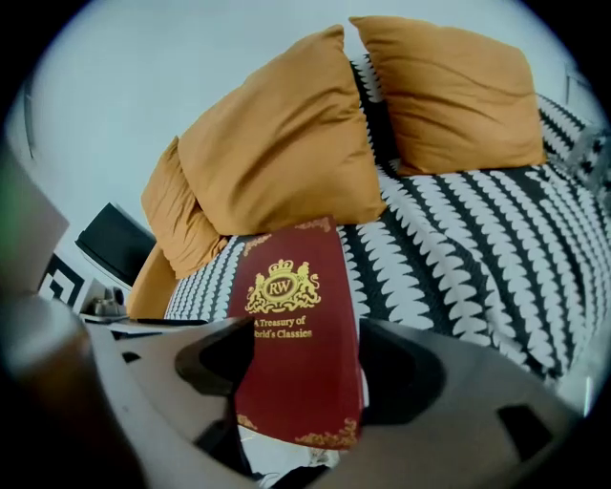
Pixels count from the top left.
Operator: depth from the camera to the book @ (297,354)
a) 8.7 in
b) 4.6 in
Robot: b
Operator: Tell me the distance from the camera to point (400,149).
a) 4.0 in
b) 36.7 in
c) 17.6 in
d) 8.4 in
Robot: d
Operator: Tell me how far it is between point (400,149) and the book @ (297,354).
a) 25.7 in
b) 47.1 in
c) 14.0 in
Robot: c
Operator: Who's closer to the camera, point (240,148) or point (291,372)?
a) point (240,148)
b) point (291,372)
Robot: b
